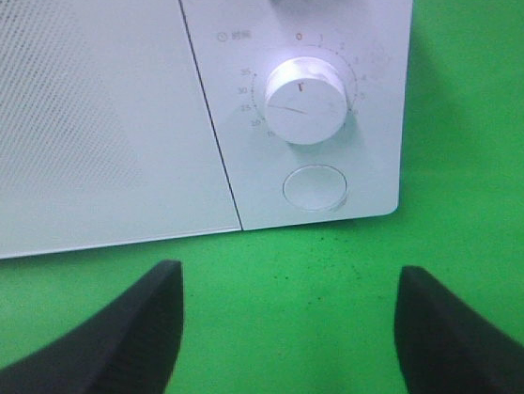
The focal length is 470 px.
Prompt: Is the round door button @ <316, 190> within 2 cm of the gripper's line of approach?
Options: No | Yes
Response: No

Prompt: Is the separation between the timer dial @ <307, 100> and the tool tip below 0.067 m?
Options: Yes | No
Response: No

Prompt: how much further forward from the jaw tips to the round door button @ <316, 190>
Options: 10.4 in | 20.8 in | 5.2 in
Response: 5.2 in

